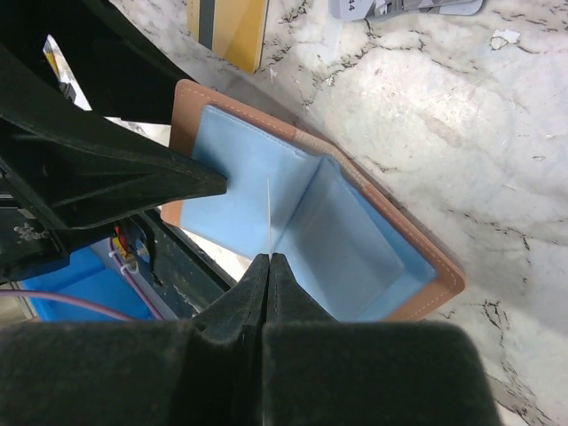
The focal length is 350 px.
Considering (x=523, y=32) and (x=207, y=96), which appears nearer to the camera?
(x=523, y=32)

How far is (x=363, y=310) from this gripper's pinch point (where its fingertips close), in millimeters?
50

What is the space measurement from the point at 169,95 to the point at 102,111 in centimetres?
4.4

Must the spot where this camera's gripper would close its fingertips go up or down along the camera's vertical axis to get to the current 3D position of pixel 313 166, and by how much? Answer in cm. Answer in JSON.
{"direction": "up", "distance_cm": 4.3}

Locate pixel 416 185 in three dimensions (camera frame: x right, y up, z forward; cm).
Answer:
(5.4, 1.2, 14.4)

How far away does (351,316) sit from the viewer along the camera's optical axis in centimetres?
16.6

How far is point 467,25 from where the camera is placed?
0.110m

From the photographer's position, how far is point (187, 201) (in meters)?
0.199

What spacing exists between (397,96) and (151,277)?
0.386 m

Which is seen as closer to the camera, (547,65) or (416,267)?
(547,65)

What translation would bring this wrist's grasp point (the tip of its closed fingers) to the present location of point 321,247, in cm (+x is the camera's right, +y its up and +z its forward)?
(2.4, 0.4, 2.5)

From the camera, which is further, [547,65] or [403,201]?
[403,201]

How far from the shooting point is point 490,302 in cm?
14.1

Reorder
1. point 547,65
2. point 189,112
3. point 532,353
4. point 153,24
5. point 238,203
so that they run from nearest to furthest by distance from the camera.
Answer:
point 547,65, point 532,353, point 189,112, point 238,203, point 153,24

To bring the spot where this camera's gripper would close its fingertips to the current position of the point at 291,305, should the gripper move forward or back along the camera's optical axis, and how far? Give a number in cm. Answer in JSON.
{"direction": "back", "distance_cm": 6.1}

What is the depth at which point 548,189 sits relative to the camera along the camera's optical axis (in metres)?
0.112

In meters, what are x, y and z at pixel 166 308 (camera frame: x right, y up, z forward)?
(-0.156, -0.121, 0.450)

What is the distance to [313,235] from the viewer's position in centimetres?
17.8

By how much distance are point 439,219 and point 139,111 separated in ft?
0.540

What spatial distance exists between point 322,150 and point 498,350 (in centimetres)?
11.6

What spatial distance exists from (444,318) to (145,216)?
1.063ft

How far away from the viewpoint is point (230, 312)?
0.084m

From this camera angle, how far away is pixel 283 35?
16.0 centimetres

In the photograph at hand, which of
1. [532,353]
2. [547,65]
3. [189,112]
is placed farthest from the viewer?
[189,112]

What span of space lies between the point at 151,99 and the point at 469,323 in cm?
19.1

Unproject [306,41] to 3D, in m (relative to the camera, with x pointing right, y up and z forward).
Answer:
(0.009, 0.077, 0.153)

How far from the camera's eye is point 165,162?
0.503 ft
